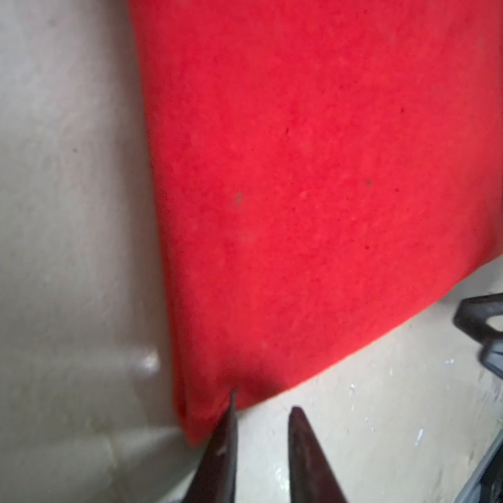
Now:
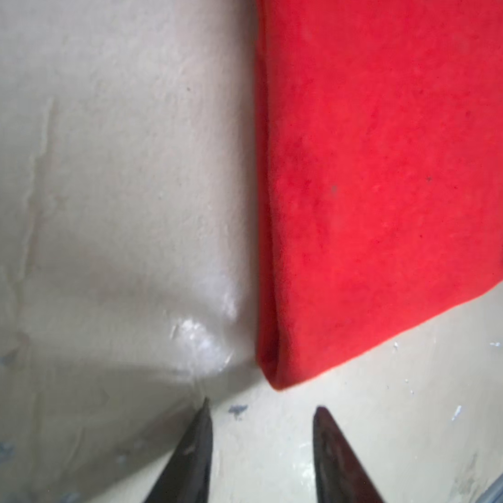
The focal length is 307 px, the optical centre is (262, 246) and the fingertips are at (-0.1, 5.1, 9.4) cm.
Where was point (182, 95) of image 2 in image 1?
[67, 158]
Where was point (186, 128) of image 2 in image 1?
[76, 196]
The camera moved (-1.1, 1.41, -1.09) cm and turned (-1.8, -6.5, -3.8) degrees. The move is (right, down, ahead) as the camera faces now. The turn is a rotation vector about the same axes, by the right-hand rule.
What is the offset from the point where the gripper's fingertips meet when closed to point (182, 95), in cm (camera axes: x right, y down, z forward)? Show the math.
In image 1: (67, 158)
Lens distortion: small
Corrected for the turn = (67, 158) rotated by (1.8, 6.5, 3.8) degrees = (117, 142)
Parallax in x = 117 − 182 = -65 px
Pixels from centre = 117 − 262 = -145 px
Depth = (focal length × move right − pixels from centre × move ahead) / parallax = (307 × (-1.1) − (-145) × (-1.09)) / (-65) = (-337.7 − 158.05) / (-65) = -495.75 / (-65) = 7.6 cm
Right of the camera ≈ -2.0 cm
Down from the camera ≈ -3.5 cm
From the fingertips = (right, down, depth) − fingertips = (-2.0, -3.5, 7.6) − (-0.1, 5.1, 9.4) = (-1.9, -8.6, -1.8) cm
Between the fingers? no
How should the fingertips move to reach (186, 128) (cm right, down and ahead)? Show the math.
In image 1: (76, 196)
Lens distortion: small
Corrected for the turn = (76, 196) rotated by (1.8, 6.5, 3.8) degrees = (124, 179)
Parallax in x = 124 − 186 = -62 px
Pixels from centre = 124 − 262 = -138 px
Depth = (focal length × move right − pixels from centre × move ahead) / parallax = (307 × (-1.1) − (-138) × (-1.09)) / (-62) = (-337.7 − 150.42) / (-62) = -488.12 / (-62) = 7.9 cm
Right of the camera ≈ -1.9 cm
Down from the camera ≈ -2.8 cm
From the fingertips = (right, down, depth) − fingertips = (-1.9, -2.8, 7.9) − (-0.1, 5.1, 9.4) = (-1.8, -7.9, -1.5) cm
Between the fingers? no
